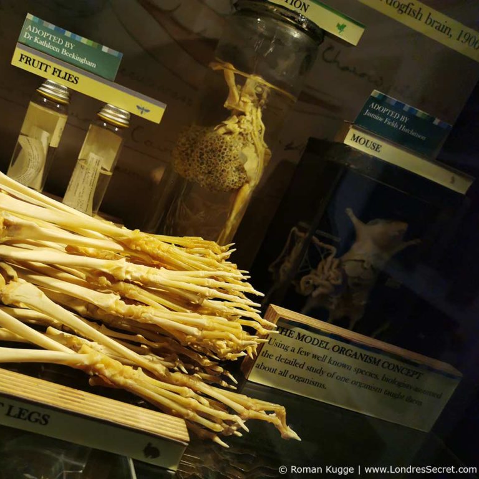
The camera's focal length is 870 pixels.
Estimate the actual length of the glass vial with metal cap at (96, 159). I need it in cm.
6.7

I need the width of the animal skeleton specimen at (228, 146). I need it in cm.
5.6

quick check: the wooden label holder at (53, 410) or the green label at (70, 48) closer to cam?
wooden label holder

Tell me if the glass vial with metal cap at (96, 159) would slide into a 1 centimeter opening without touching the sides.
No

